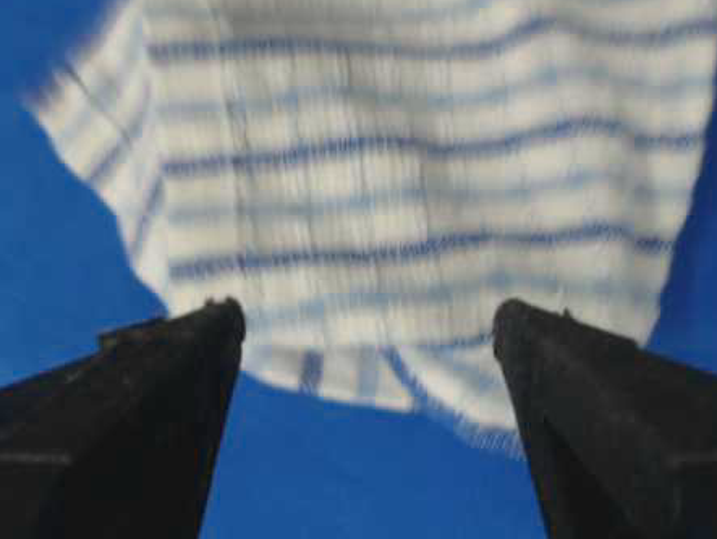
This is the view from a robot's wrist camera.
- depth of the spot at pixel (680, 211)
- Somewhere near 265 millimetres.
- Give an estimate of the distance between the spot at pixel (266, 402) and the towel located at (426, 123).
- About 79 millimetres apart.
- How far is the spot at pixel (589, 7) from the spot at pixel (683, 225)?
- Somewhere around 61 millimetres.
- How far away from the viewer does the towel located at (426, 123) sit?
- I'd estimate 256 millimetres.
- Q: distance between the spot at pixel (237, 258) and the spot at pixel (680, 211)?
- It's about 112 millimetres.
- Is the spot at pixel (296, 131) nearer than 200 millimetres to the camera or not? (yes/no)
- No
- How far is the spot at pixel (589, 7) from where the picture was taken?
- Close to 268 millimetres.
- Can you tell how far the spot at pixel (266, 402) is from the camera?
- The camera is 262 millimetres from the spot at pixel (266, 402).
